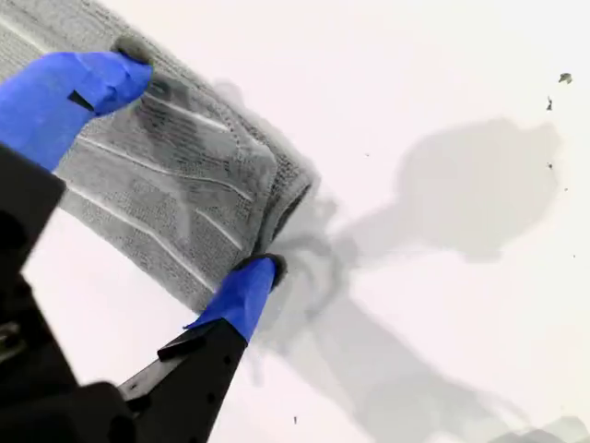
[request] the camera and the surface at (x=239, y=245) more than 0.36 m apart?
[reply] no
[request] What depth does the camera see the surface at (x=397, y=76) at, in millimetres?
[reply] 149
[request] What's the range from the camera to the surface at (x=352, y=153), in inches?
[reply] 6
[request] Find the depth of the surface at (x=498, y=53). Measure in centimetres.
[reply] 14
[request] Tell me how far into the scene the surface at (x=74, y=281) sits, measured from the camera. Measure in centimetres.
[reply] 21
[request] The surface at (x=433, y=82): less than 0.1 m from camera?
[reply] no
